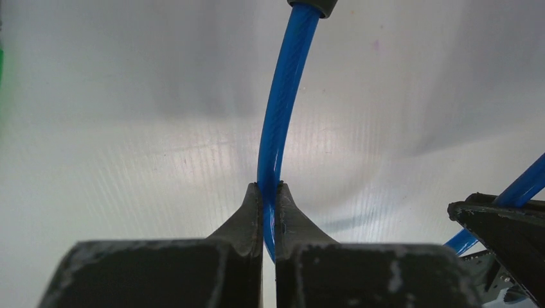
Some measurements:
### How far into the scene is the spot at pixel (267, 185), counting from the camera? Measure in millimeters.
~130 mm

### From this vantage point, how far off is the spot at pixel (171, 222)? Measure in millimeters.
~203 mm

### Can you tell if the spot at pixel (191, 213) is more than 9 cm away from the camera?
yep

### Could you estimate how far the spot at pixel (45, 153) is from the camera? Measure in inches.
~6.2 in

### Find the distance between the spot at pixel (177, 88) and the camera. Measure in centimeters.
~16.1 cm

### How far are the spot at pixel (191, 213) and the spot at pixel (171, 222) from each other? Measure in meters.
~0.016 m

